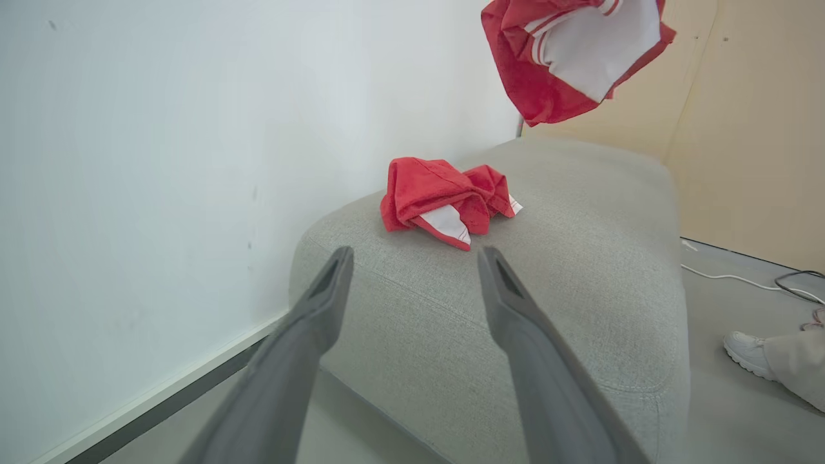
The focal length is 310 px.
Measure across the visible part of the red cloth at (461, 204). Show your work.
Physical size ~ 19.4 cm
Opposite edges: (387, 187), (513, 216)
Apparent size = sqrt((513 - 387)**2 + (216 - 187)**2) = 129 px
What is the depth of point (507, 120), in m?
1.33
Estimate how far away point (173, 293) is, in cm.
48.2
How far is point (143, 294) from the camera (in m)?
0.45
